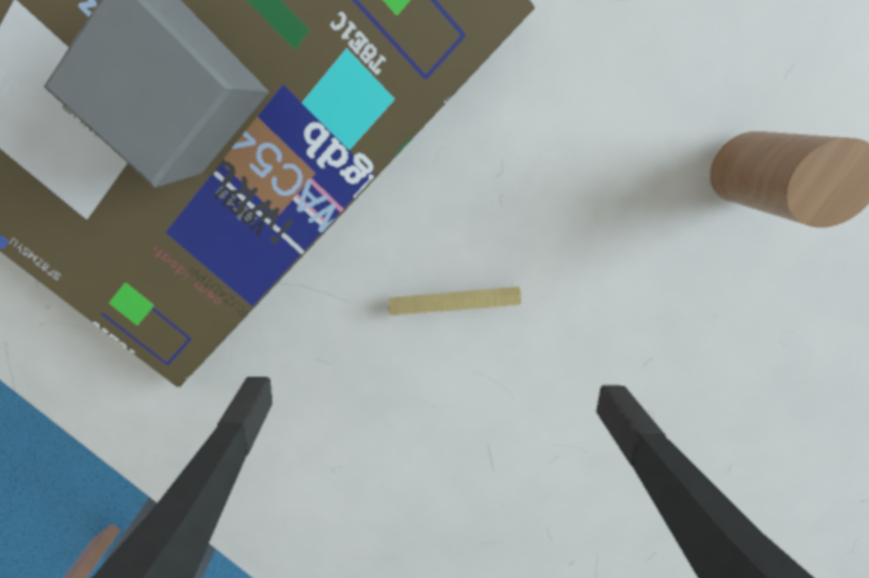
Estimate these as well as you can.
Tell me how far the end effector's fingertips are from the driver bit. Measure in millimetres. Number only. 65
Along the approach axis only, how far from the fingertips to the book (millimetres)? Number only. 55
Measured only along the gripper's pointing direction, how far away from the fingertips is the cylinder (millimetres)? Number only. 23
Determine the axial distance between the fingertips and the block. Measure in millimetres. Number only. 16
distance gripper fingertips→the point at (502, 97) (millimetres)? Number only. 114
